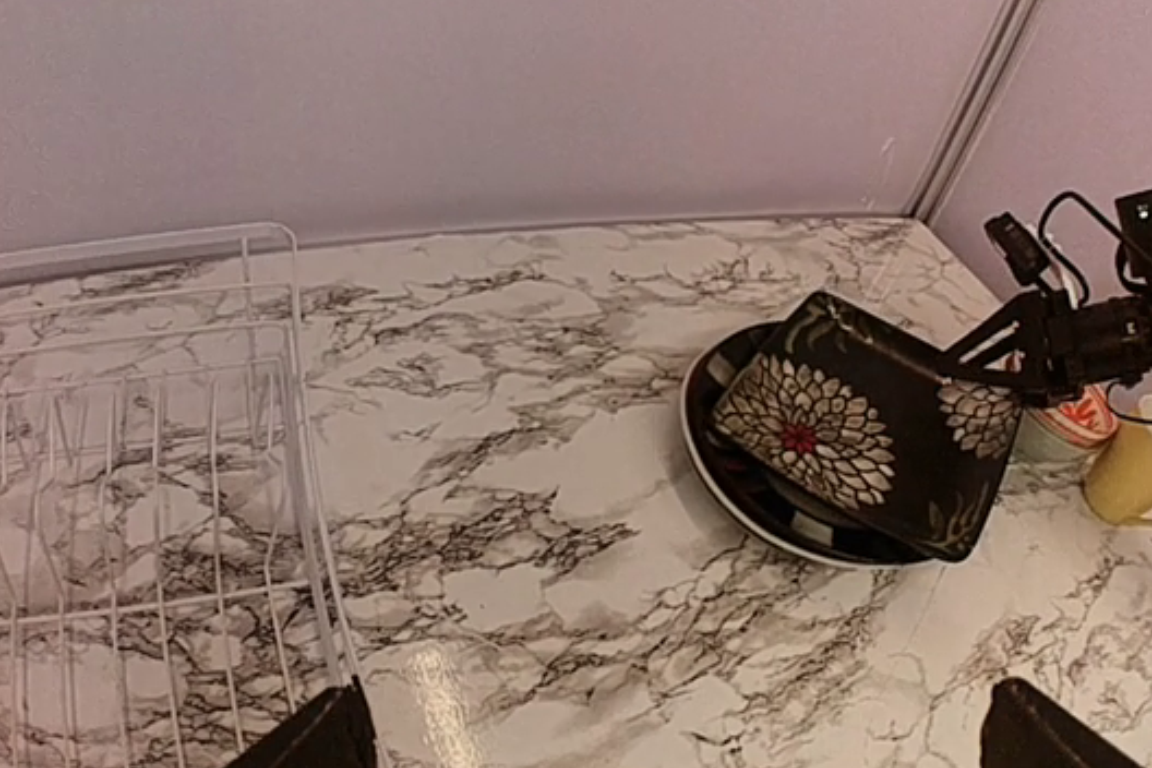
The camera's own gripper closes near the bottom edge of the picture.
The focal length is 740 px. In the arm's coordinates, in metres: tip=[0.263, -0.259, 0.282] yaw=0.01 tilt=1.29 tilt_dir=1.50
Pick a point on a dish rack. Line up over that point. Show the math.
Dish rack: pixel (153, 612)
Spot straight below the gripper: below the picture
Offset right in the picture ≈ -0.213 m
Offset up in the picture ≈ 0.108 m
Picture right, in the arm's axes = (cos(yaw), sin(yaw)) = (cos(0.01), sin(0.01)) = (1.000, 0.010)
Picture up, in the arm's axes = (-sin(yaw), cos(yaw)) = (-0.010, 1.000)
Move = offset right × picture right + offset up × picture up = -0.213 × (1.000, 0.010) + 0.108 × (-0.010, 1.000) = (-0.214, 0.106) m
New position = tip + move = (0.263, -0.259) + (-0.214, 0.106) = (0.049, -0.153) m
Distance to move = √((-0.214)² + 0.106²) = 0.239 m
Lined up before the move (within 0.02 m)? 0.239 ≥ 0.02, so no
